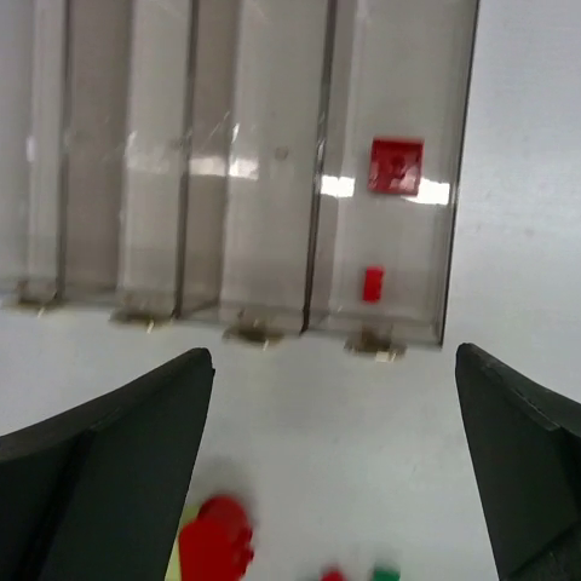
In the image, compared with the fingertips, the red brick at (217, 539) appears lower.
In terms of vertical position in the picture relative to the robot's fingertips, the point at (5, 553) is further down.
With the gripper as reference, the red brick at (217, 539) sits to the left.
